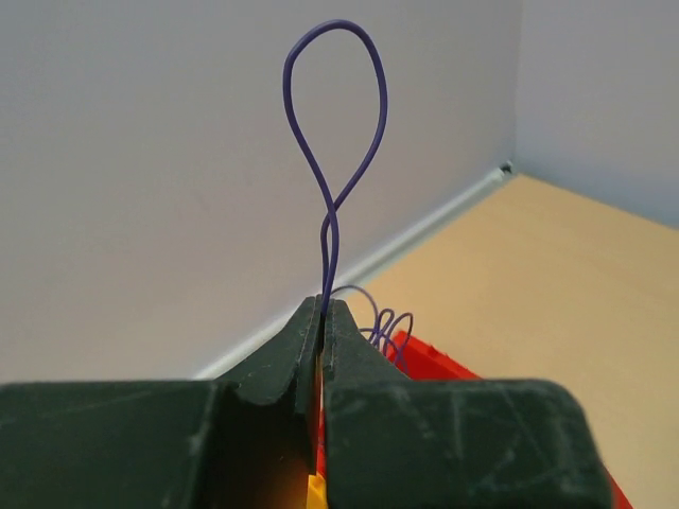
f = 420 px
Could you estimate how far the point at (417, 178) is from the camera (centimetres)? Reply in plain English.
The point at (417, 178) lies at roughly 49.9 centimetres from the camera.
Check whether the point at (584, 320) lies at a greater depth than the point at (440, 211).
no
how much farther is the point at (393, 123) compared to the point at (202, 15)
Answer in centimetres. Reply in plain English.
Behind the point at (202, 15), at a greater camera distance, sits the point at (393, 123), by 14.8 centimetres.
Which one is closer to the lens, the point at (316, 212) or the point at (428, 351), in this image? Reply in plain English.
Checking the point at (316, 212) against the point at (428, 351), the one with less depth is the point at (428, 351).
Measure the straight-line distance from the point at (316, 212) to the point at (584, 320). Answer in centimetres. Reply in plain English.
The distance separating the point at (316, 212) and the point at (584, 320) is roughly 27.7 centimetres.
